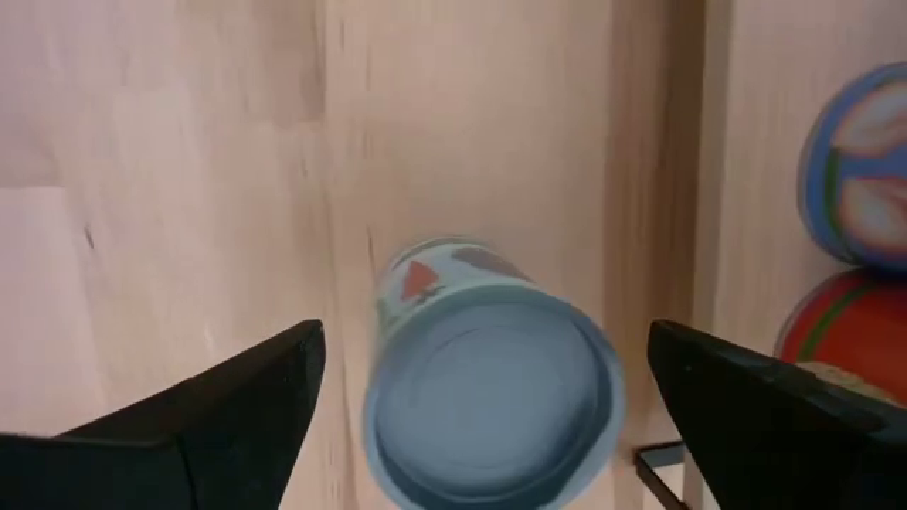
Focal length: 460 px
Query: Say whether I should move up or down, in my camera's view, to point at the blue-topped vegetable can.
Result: Down.
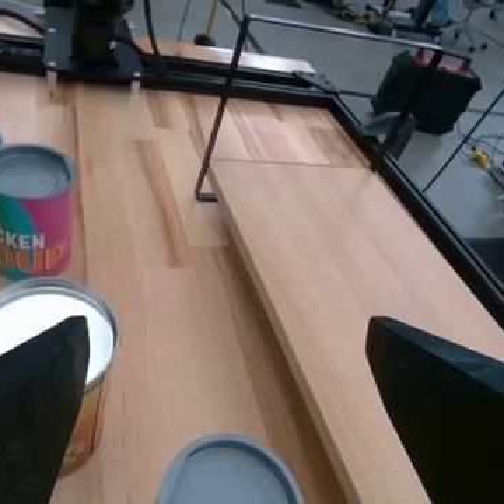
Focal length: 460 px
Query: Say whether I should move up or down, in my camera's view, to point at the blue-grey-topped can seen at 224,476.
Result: Down.
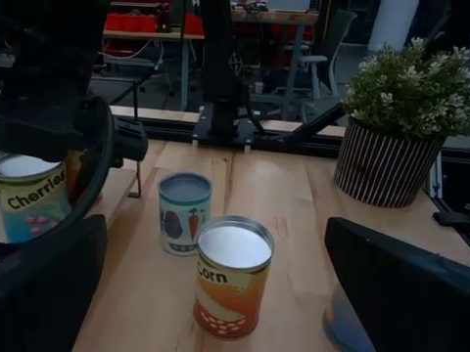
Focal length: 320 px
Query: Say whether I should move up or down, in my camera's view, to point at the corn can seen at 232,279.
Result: Down.
